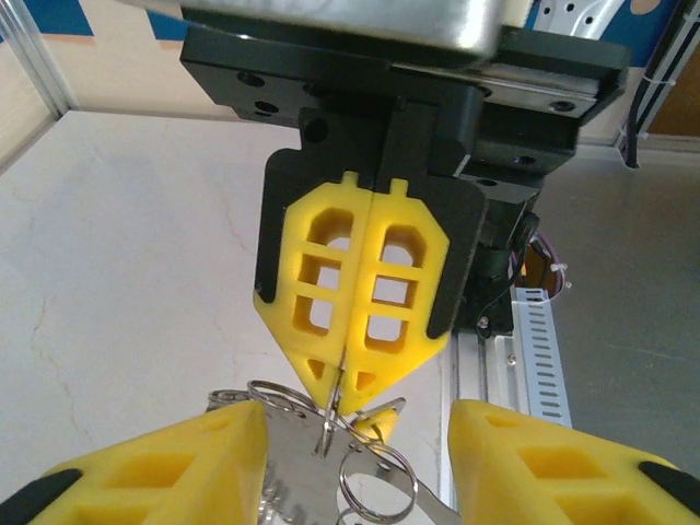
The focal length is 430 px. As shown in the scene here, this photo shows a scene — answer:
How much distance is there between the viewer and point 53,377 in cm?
46.4

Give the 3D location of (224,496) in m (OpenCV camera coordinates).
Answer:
(-0.020, 0.037, 0.068)

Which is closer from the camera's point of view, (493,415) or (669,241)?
(493,415)

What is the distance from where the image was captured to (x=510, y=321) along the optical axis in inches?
19.33

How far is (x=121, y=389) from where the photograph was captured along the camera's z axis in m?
0.454

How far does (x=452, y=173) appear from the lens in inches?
3.85

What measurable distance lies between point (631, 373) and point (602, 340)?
4.4 centimetres

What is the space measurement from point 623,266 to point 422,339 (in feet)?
1.814

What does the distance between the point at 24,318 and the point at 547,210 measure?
699 millimetres

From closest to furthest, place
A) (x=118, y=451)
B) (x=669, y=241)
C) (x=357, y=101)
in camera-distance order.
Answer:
(x=118, y=451), (x=357, y=101), (x=669, y=241)

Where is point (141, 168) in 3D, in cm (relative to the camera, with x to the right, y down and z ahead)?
(-33.9, -15.1, 69.3)

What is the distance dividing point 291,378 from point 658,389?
385 mm

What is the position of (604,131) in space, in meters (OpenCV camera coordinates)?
(0.420, -0.215, 0.705)

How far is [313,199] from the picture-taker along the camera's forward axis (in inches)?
4.07

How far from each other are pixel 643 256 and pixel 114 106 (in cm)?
93.2

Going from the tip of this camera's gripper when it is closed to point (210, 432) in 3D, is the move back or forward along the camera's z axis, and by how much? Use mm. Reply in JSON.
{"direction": "back", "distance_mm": 17}

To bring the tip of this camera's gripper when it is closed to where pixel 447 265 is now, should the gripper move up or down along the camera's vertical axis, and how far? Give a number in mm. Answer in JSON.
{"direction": "up", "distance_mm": 34}

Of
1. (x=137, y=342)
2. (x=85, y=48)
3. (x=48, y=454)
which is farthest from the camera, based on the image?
(x=85, y=48)

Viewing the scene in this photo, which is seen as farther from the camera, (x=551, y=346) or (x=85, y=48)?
(x=85, y=48)

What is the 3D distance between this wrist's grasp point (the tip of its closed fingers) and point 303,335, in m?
0.028

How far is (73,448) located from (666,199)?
2.668 feet

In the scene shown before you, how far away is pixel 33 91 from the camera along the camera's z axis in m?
0.779

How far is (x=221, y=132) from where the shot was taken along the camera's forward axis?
75.5cm

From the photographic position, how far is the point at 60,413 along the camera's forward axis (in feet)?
1.438

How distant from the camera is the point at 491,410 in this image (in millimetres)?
84

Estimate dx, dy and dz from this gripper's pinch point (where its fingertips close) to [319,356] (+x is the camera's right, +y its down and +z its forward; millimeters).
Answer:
(-10, -10, 19)

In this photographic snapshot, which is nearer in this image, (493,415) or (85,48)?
(493,415)
